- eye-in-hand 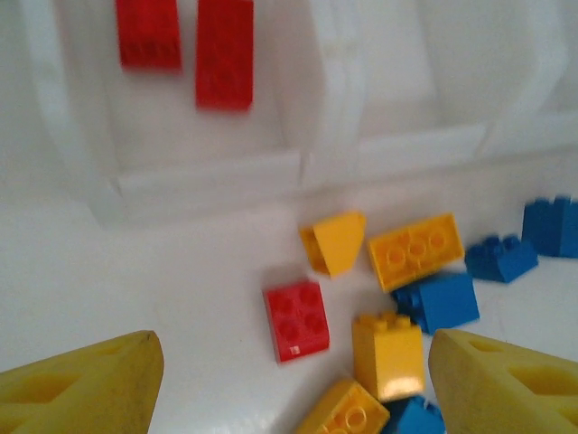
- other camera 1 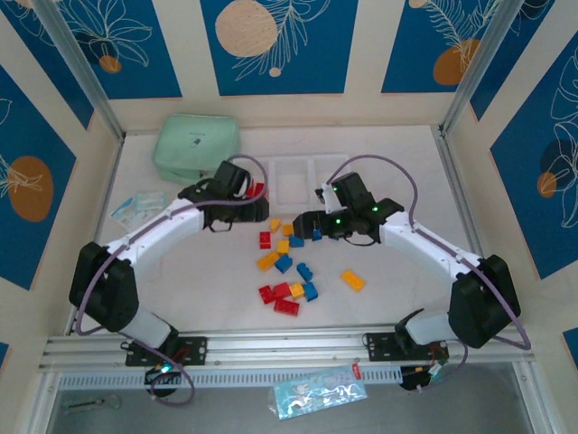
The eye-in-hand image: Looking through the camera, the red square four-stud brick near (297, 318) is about 20.6 cm away.
